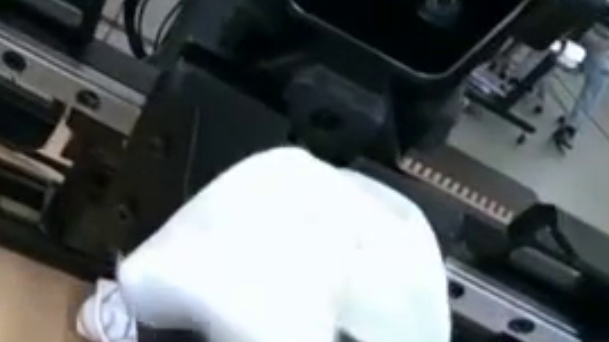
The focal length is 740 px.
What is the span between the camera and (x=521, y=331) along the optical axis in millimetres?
199

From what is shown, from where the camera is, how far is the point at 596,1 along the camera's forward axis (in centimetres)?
17.3

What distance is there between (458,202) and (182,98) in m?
0.071

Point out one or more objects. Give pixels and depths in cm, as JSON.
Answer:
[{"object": "sock", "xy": [304, 302], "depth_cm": 9.2}]

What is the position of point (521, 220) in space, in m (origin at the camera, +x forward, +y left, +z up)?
(0.194, -0.052, -0.013)

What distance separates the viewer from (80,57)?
0.175m

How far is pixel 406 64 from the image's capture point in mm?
174

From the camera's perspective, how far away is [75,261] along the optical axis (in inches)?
20.75

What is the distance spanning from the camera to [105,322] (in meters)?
0.491

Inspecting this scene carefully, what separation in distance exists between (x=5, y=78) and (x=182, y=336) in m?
0.113

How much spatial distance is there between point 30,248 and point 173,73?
0.397 meters

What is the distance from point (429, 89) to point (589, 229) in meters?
0.059

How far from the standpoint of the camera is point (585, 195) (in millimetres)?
4625

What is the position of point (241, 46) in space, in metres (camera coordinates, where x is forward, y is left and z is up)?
(0.168, 0.015, 0.028)

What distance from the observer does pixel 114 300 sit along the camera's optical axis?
50.4cm
